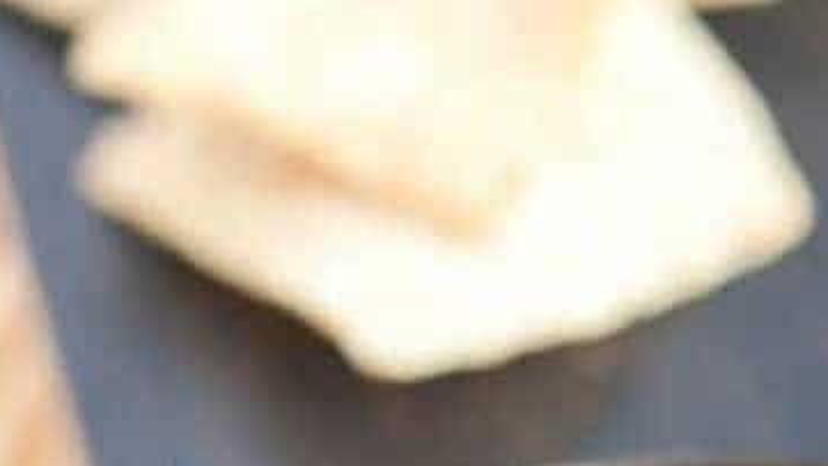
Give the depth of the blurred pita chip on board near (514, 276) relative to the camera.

I'd estimate 46.9cm.

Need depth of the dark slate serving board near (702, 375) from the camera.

I'd say 47.2cm.

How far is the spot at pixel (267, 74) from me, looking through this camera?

47.6cm or so.

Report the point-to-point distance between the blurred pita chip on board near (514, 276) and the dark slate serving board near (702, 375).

About 2.4cm.

